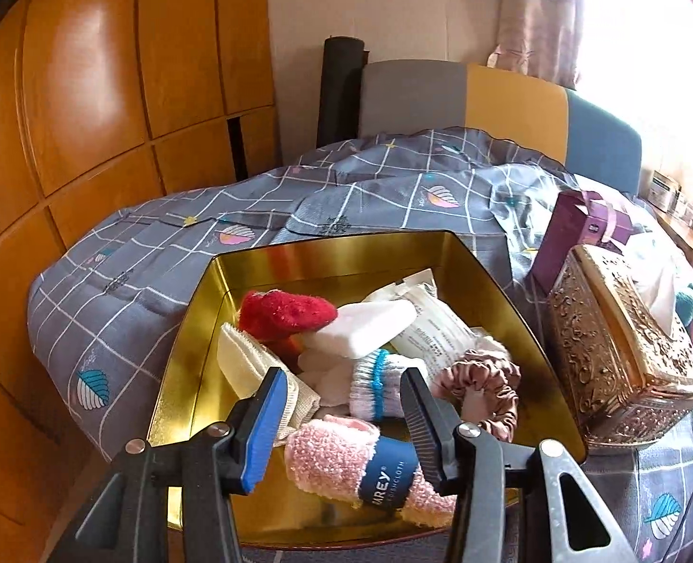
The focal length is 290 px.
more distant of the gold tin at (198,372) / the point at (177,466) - The gold tin at (198,372)
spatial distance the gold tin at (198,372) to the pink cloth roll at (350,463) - 17 centimetres
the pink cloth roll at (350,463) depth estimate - 14 centimetres
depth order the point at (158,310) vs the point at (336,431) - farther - The point at (158,310)
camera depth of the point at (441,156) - 66 centimetres
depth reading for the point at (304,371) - 22 centimetres
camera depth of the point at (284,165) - 143 centimetres
